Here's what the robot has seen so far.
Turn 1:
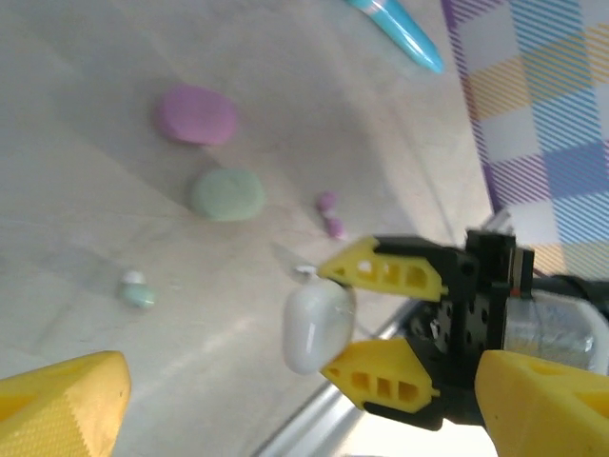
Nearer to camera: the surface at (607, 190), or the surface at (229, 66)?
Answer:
The surface at (229, 66).
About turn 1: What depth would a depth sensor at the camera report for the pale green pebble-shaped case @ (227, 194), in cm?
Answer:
Approx. 28.8 cm.
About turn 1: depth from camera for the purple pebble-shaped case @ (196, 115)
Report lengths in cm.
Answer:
Approx. 27.7 cm.
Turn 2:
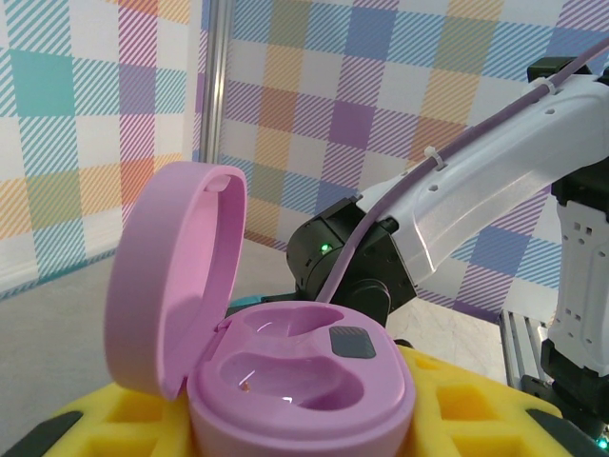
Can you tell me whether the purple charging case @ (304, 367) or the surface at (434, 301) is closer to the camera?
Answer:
The purple charging case @ (304, 367).
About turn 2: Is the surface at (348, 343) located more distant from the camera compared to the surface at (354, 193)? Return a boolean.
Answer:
False
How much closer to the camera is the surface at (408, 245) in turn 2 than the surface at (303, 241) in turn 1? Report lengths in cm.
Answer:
14.0 cm.
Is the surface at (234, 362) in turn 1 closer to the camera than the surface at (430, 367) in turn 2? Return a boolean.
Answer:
False
